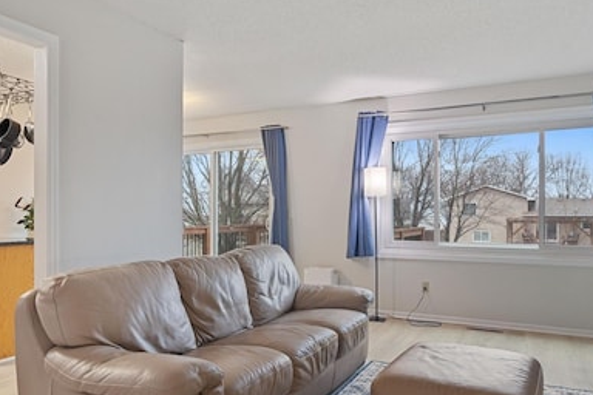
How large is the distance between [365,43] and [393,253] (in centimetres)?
237

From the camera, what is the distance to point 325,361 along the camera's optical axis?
8.53ft

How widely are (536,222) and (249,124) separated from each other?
3411 mm

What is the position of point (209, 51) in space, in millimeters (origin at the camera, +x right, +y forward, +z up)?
(-688, 3903, 1144)

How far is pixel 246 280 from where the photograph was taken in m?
3.05

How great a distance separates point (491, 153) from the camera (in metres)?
4.91

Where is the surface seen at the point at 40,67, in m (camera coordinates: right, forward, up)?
(-1.42, 2.74, 0.72)

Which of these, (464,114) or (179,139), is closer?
(179,139)

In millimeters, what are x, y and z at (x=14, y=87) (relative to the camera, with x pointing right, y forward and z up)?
(-2392, 4177, 931)

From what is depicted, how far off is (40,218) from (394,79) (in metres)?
3.25

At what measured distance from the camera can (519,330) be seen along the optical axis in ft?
14.8

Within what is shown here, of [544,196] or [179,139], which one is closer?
[179,139]

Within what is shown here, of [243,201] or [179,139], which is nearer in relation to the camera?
[179,139]

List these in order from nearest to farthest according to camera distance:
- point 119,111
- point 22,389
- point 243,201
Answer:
1. point 22,389
2. point 119,111
3. point 243,201

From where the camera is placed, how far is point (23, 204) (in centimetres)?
524

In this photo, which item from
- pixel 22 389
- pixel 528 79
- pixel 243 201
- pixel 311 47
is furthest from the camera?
pixel 243 201

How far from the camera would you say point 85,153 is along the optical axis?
115 inches

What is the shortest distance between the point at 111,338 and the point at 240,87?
3387mm

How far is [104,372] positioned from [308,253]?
402cm

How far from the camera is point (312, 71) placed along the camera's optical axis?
4378 millimetres

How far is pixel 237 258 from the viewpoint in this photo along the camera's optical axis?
10.2ft

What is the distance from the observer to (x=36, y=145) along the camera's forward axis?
273 centimetres

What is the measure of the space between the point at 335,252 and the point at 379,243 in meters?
0.50
